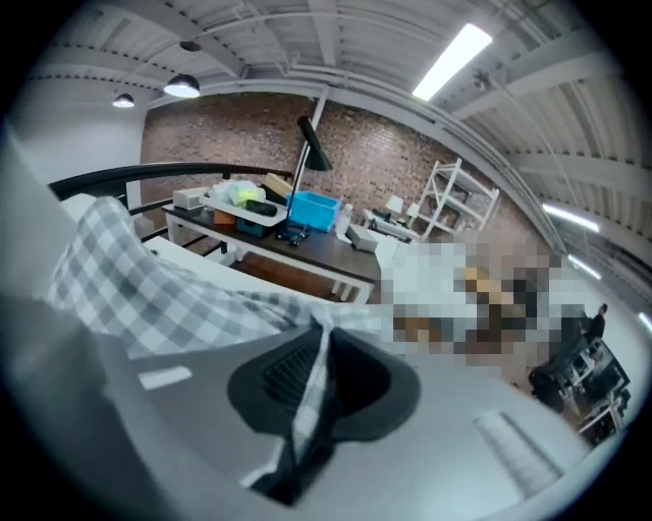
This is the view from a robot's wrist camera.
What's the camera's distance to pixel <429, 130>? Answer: 73.5 inches
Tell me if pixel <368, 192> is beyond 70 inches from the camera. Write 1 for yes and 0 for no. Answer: 1
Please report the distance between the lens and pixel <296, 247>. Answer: 25.1 inches
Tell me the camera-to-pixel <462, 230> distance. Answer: 76.8 inches
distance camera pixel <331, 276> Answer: 24.3 inches
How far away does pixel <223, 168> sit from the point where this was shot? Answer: 39.7 inches
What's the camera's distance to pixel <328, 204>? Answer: 46.8 inches
